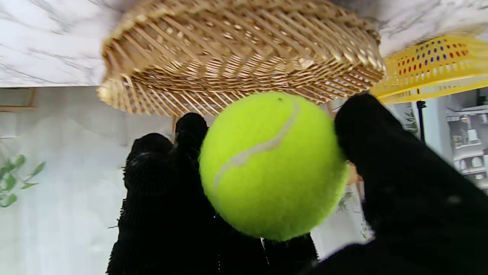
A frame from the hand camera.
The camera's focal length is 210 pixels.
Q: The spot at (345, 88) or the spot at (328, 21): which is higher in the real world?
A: It's the spot at (345, 88).
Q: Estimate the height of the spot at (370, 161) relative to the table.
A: It's 0.138 meters up.
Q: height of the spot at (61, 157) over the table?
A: Its height is 0.112 meters.
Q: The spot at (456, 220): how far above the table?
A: It's 0.151 meters up.
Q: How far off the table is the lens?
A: The camera is at 0.129 meters.
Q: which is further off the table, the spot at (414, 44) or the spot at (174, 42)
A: The spot at (174, 42) is higher.
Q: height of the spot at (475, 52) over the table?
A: Its height is 0.034 meters.
